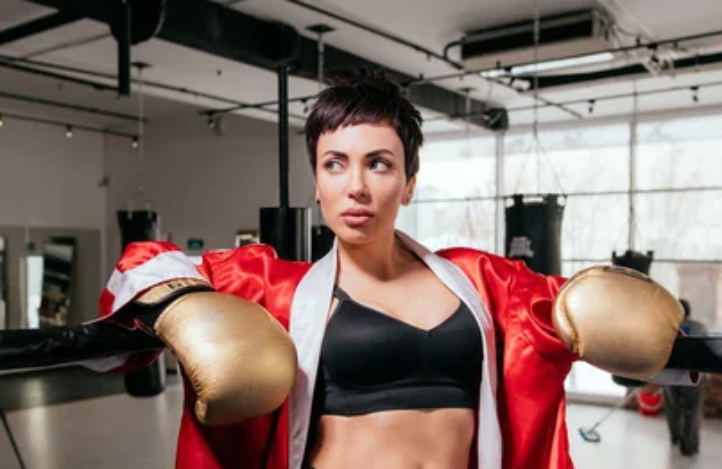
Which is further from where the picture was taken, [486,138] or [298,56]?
[486,138]

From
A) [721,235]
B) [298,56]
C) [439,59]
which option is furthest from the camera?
[721,235]

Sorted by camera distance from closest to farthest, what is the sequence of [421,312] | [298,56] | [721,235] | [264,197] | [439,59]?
[421,312]
[298,56]
[439,59]
[721,235]
[264,197]

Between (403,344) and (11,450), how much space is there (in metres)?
5.15

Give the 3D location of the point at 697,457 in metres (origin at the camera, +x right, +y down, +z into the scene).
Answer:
(2.64, 1.75, 5.72)

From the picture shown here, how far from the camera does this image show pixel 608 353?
40.6 inches

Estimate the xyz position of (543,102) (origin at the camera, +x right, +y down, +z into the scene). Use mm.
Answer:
(1825, -1311, 7450)

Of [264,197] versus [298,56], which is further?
[264,197]

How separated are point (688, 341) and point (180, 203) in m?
8.89

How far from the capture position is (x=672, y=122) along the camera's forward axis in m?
7.73

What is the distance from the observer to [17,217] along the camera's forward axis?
892 cm

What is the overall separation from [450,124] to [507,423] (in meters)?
7.26

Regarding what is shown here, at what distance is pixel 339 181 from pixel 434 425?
0.44 metres

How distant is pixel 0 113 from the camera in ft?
28.0

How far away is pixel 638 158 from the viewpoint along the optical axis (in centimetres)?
786

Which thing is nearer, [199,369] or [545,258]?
[199,369]

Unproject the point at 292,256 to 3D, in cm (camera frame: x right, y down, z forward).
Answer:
(-32, 11, 342)

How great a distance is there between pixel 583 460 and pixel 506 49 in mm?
3081

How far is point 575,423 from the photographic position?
7026mm

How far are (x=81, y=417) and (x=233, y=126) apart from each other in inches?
160

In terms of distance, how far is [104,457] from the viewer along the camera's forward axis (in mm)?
5186

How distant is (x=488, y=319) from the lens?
49.9 inches

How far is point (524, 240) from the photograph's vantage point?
5.70 m
